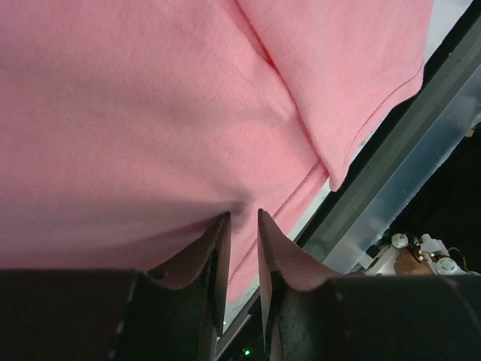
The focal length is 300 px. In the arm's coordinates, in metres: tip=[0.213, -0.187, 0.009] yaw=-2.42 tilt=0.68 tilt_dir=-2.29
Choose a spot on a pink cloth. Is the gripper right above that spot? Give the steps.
Pink cloth: at (155, 116)
Where the gripper would land: (231, 208)
Error right in the picture ≈ -0.025 m
Error up in the picture ≈ 0.063 m
Picture right, in the arm's axes = (cos(yaw), sin(yaw)) = (cos(-2.42), sin(-2.42)) = (-0.751, -0.661)
Picture up, in the arm's axes = (-sin(yaw), cos(yaw)) = (0.661, -0.751)
Move = error right × picture right + error up × picture up = -0.025 × (-0.751, -0.661) + 0.063 × (0.661, -0.751) = (0.060, -0.031) m
New position = tip + move = (0.213, -0.187) + (0.060, -0.031) = (0.273, -0.218) m
Distance to move = √(0.060² + (-0.031)²) = 0.068 m
Lined up (within 0.02 m)? 0.068 ≥ 0.02, so no
